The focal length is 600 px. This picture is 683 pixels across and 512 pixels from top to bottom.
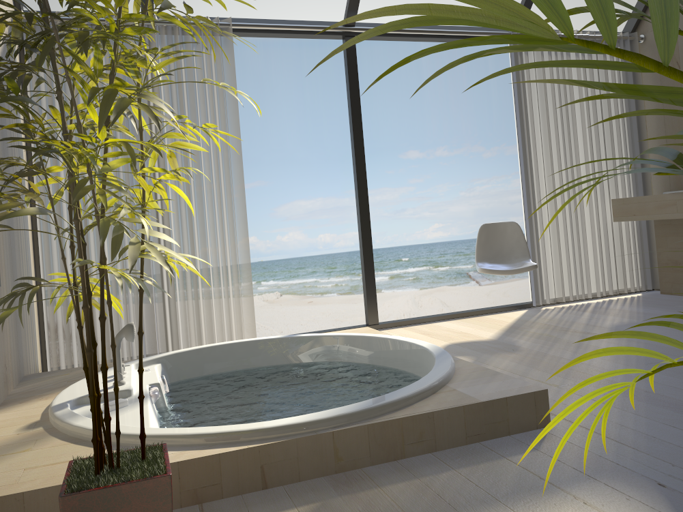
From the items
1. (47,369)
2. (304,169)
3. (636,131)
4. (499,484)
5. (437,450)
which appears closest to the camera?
(499,484)

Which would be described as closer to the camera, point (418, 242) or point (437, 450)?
point (437, 450)

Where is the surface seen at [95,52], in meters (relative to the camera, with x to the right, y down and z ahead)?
(-0.41, -0.34, 0.98)

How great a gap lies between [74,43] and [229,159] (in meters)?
2.40

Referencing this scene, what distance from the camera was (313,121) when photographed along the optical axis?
47.5ft

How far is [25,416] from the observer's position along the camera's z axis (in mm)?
2251

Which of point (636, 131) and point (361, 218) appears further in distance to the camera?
point (636, 131)

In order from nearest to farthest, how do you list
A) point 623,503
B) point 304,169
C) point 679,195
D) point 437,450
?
1. point 623,503
2. point 437,450
3. point 679,195
4. point 304,169

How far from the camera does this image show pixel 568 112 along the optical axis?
4.55 meters

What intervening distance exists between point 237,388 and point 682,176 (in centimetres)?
378

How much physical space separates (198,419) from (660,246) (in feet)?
12.8

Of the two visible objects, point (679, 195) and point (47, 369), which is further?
point (679, 195)

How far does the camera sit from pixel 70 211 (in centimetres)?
130

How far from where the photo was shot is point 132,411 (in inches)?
86.4

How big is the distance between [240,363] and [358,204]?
57.6 inches

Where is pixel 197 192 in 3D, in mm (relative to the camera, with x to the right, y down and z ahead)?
(-889, -392, 3711)

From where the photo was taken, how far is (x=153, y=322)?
3.61m

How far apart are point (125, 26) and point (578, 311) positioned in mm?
3784

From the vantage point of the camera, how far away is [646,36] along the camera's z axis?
188 inches

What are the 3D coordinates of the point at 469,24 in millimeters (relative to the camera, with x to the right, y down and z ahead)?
(88, -158, 403)

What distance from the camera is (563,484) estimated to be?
162 centimetres

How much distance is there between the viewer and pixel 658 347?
3.04m

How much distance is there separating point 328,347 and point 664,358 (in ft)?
8.89
